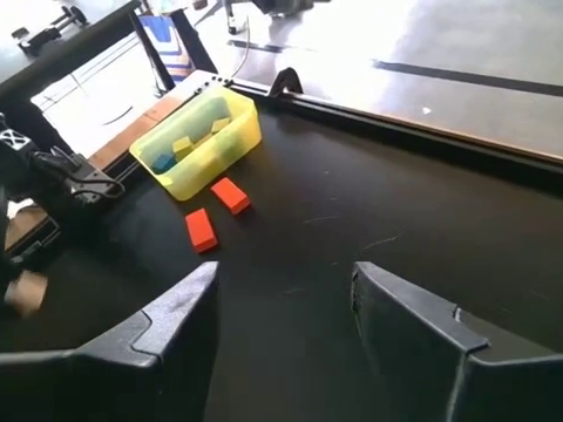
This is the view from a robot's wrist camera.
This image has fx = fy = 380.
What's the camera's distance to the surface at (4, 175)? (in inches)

19.3 inches

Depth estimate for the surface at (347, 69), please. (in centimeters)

230.4 centimeters

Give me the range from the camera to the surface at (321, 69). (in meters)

2.389 meters

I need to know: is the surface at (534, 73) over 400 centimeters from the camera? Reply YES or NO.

NO

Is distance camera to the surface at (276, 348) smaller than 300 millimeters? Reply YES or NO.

NO

